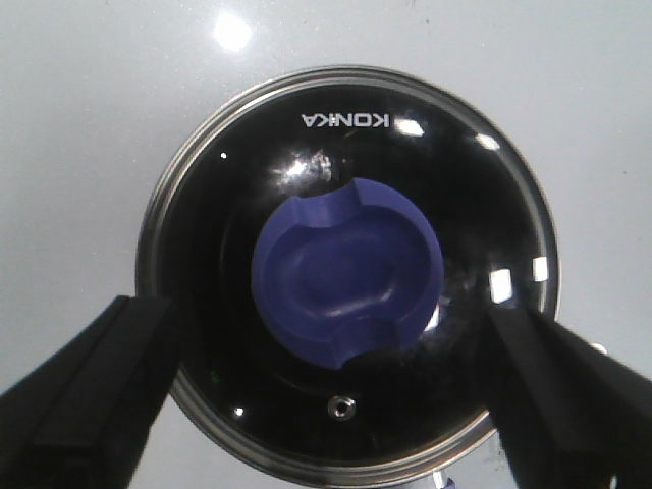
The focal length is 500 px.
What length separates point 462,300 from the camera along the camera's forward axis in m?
0.190

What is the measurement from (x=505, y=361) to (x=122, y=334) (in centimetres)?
6.9

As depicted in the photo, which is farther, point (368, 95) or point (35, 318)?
point (35, 318)

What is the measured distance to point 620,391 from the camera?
73 mm

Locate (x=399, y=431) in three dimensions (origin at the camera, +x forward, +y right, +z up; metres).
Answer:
(0.194, 0.028, -0.081)

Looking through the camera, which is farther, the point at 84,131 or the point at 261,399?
the point at 84,131

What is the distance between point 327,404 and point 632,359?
19.4cm

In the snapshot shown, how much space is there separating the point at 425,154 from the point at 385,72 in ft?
0.139

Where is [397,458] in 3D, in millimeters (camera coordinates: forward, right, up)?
(198, 28, -93)

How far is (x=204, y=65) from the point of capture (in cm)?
30.6

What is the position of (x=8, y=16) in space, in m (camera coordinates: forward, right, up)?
(0.313, -0.198, 0.128)

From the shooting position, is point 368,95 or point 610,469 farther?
point 368,95

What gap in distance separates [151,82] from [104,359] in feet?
0.845

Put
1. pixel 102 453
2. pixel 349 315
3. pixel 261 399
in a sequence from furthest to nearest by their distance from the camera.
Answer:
pixel 261 399
pixel 349 315
pixel 102 453

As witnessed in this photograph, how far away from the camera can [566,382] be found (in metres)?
0.083

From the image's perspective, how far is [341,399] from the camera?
19.1 centimetres

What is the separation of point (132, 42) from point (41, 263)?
0.144 metres

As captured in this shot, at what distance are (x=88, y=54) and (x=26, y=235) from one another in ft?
0.381

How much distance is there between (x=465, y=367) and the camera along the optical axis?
0.190 m

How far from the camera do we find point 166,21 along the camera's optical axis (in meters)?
0.309

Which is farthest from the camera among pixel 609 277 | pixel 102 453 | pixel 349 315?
pixel 609 277

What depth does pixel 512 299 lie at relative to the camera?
0.190 m

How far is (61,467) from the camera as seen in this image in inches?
2.60
